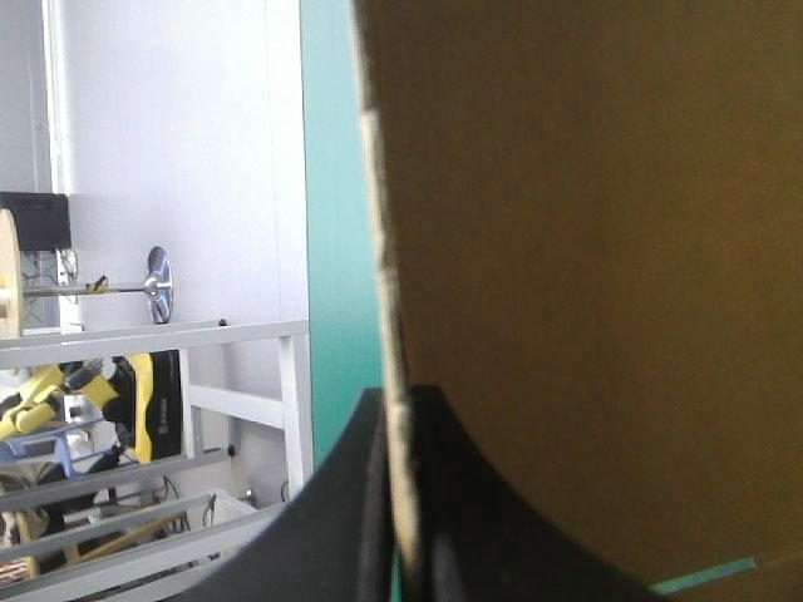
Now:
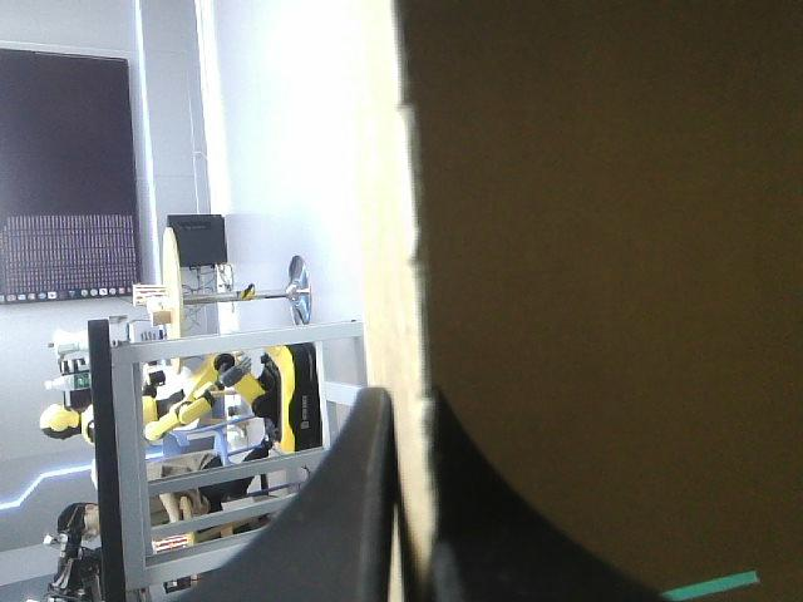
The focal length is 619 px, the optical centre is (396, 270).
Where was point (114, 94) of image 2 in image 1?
out of view
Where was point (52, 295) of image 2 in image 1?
out of view
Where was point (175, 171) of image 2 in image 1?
[9, 142]
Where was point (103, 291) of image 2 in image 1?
out of view
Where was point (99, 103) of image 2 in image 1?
out of view
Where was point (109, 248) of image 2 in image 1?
out of view
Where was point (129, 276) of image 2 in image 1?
out of view
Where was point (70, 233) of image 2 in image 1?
out of view
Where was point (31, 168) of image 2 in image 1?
out of view
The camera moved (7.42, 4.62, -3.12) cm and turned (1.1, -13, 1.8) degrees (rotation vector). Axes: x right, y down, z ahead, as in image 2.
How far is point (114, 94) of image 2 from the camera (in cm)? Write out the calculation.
Same point in image 1: out of view, so can't triangulate
Estimated depth ~ 443.3 cm
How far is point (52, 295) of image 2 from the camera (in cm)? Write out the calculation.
Same point in image 1: out of view, so can't triangulate
Estimated depth ~ 414.3 cm
